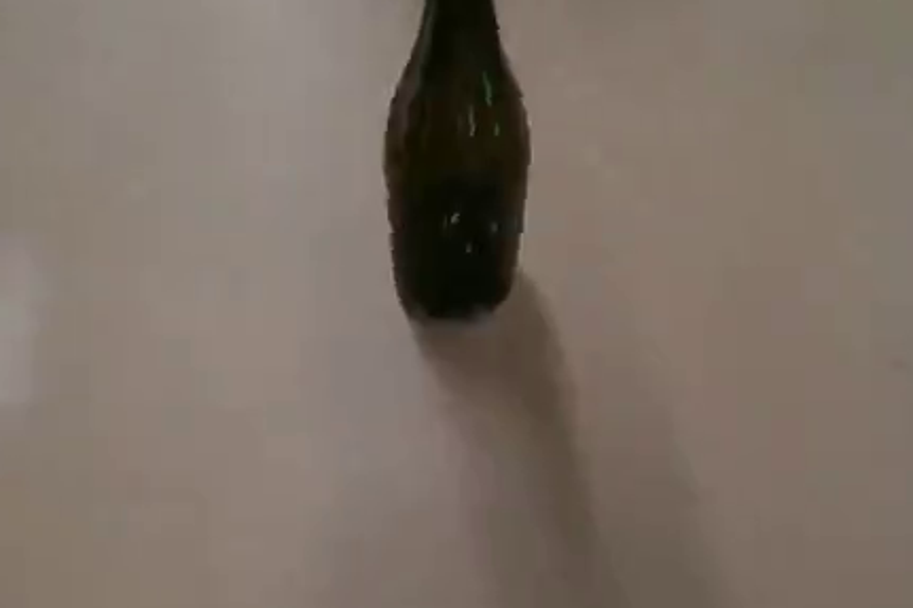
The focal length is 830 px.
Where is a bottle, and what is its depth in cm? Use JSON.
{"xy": [456, 168], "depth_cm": 45.0}
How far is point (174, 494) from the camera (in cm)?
51.0
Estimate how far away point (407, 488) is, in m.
0.510
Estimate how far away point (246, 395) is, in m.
0.540
